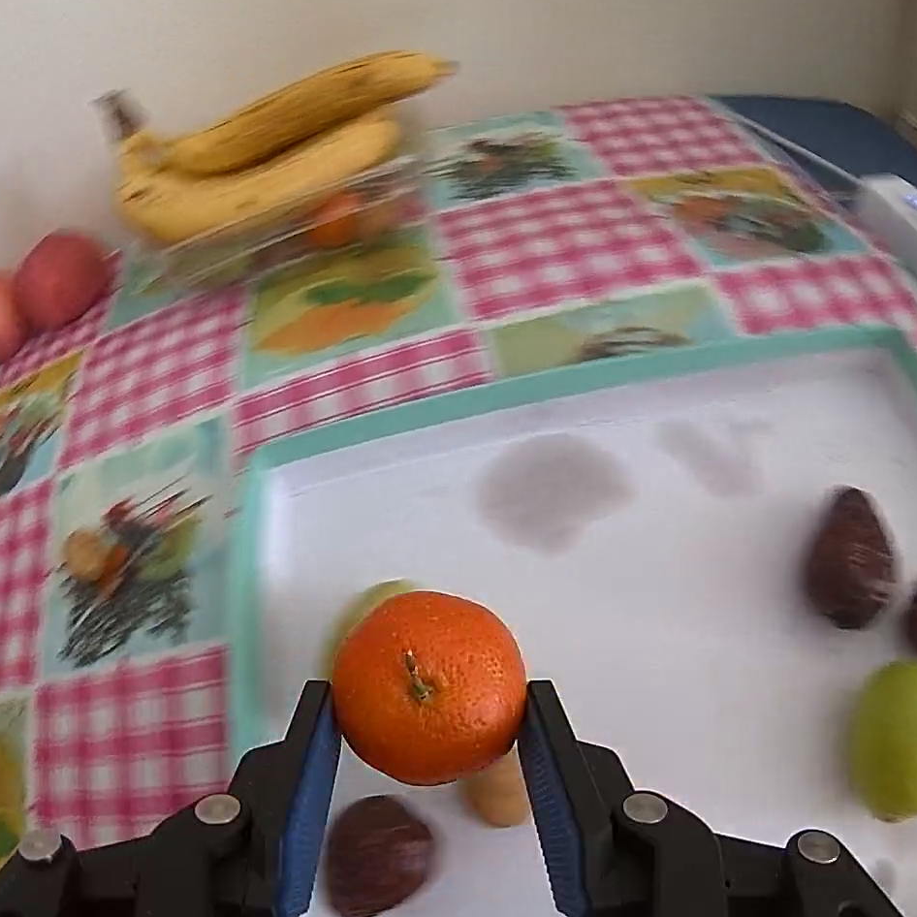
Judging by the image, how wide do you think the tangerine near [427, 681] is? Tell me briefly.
It measures about 4 cm.
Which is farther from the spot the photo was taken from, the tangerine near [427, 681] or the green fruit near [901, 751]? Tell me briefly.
Looks like the green fruit.
